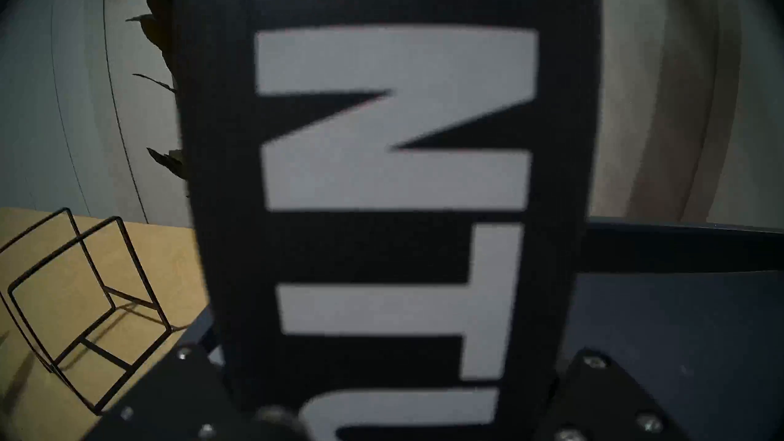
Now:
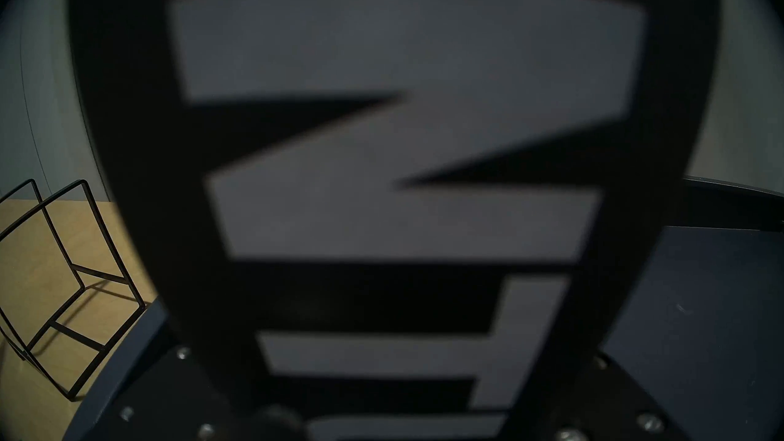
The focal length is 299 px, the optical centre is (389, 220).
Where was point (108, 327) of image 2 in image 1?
[135, 347]
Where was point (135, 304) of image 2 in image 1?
[162, 328]
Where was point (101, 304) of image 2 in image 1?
[130, 325]
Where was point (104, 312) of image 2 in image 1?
[132, 332]
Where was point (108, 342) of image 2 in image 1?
[135, 362]
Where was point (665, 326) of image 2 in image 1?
[666, 381]
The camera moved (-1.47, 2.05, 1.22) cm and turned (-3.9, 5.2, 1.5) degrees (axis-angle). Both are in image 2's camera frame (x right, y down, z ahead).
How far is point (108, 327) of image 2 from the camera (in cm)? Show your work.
In image 1: (135, 347)
Lens distortion: too large to triangulate
Depth by eye ≈ 23.8 cm
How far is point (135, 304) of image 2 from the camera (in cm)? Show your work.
In image 1: (162, 328)
Lens distortion: too large to triangulate
Depth by eye ≈ 26.6 cm
